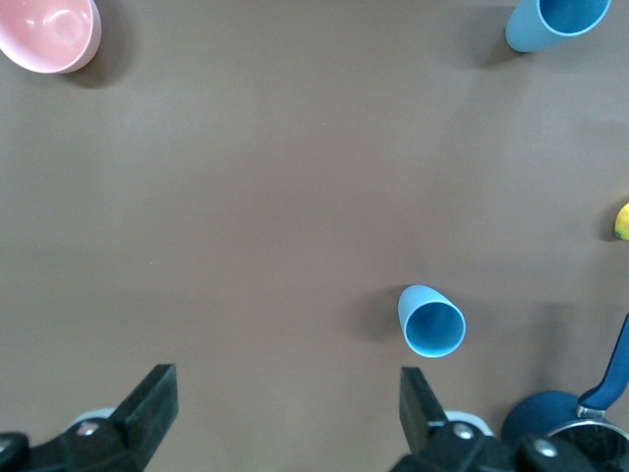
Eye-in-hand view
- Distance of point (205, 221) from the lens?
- 57.4 cm
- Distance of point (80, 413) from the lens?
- 64.4 cm
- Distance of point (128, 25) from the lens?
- 52.5 cm
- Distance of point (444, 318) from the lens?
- 53.3 cm
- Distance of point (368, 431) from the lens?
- 63.3 cm
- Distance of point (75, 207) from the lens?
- 57.6 cm
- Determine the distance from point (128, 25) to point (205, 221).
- 29.3 cm
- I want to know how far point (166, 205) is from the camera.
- 57.1 cm
